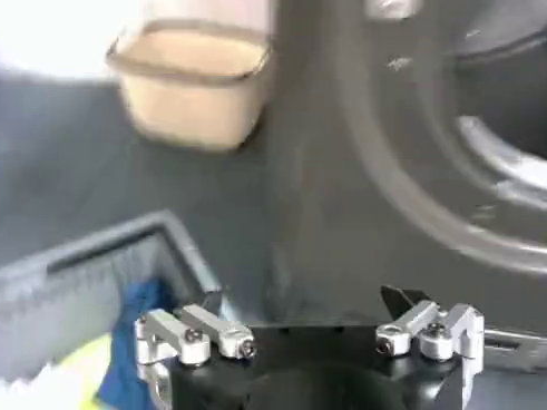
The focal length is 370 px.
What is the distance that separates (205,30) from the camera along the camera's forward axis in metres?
1.00

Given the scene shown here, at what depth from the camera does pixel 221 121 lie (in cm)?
90.4

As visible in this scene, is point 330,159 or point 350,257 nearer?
point 330,159

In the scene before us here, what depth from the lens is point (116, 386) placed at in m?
0.49

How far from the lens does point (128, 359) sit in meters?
0.51

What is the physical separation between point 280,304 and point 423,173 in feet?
1.06

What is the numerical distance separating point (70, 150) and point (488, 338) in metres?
1.00

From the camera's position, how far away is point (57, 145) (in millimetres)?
974

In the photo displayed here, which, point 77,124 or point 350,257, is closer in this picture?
point 350,257

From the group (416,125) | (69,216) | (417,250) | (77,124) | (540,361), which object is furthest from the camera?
(77,124)

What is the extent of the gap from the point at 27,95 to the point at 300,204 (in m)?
1.10

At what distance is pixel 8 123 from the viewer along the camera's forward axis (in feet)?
3.40

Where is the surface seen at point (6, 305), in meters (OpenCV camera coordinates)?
(-0.326, 0.123, 0.459)

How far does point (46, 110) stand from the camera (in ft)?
3.56

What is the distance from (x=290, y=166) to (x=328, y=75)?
0.418ft

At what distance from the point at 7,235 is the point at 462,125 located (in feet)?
2.74

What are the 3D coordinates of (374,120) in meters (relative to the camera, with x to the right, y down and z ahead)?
(0.101, -0.083, 0.361)

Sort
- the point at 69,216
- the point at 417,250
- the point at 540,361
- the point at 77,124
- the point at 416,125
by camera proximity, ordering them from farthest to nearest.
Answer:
the point at 77,124, the point at 69,216, the point at 540,361, the point at 417,250, the point at 416,125

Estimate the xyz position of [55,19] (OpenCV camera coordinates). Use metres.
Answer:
(-0.621, -0.529, 1.077)

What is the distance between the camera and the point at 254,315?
0.64 metres

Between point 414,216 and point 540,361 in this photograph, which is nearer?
point 414,216

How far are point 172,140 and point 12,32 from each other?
0.61 metres

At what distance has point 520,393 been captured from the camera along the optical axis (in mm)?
561
